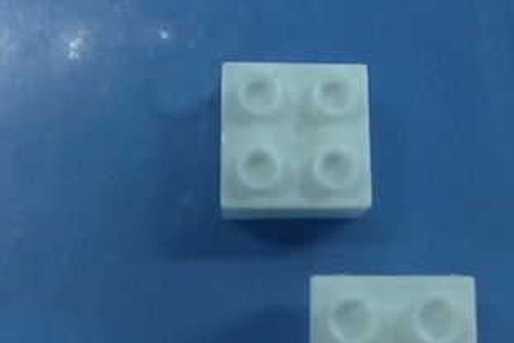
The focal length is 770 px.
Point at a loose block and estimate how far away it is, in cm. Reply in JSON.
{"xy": [293, 142], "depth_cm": 16.3}
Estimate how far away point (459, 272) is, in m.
0.181
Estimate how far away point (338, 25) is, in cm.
19.1
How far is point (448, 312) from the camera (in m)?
0.147
